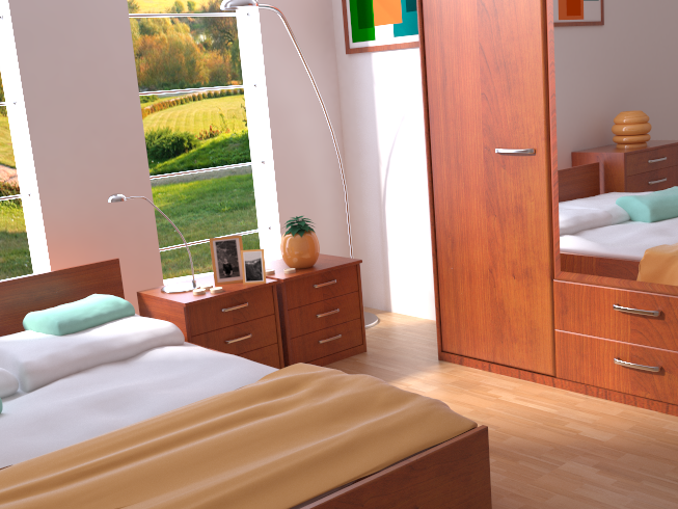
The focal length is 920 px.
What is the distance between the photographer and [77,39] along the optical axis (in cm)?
391

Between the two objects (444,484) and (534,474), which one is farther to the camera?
(534,474)

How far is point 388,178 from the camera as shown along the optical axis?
467 centimetres

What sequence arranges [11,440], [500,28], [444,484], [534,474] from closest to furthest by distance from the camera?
1. [444,484]
2. [11,440]
3. [534,474]
4. [500,28]

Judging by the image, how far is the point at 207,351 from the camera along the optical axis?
323 cm

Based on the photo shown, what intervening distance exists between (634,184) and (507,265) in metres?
0.66

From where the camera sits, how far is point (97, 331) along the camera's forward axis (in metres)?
3.34

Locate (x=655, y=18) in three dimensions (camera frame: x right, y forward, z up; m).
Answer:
(1.00, 2.91, 0.75)

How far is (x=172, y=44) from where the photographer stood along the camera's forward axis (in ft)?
20.2

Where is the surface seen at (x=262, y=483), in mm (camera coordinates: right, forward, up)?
(-175, 2093, -523)

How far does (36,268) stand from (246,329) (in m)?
1.00

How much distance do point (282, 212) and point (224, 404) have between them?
7.13ft

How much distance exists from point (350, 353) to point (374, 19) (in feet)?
5.40

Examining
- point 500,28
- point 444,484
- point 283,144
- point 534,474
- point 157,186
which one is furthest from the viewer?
point 157,186

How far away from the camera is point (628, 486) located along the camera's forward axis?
262 centimetres

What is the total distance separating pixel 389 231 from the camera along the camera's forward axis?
15.5 feet

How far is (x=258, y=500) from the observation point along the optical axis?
2043 mm

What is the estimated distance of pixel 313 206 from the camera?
479 cm

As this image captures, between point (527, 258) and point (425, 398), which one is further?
point (527, 258)

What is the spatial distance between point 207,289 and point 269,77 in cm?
131

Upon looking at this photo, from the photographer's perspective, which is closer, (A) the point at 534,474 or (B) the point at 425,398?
(B) the point at 425,398

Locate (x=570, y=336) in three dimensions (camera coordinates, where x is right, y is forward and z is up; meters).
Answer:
(0.87, 3.40, -0.30)

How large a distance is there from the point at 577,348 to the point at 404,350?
0.96 meters
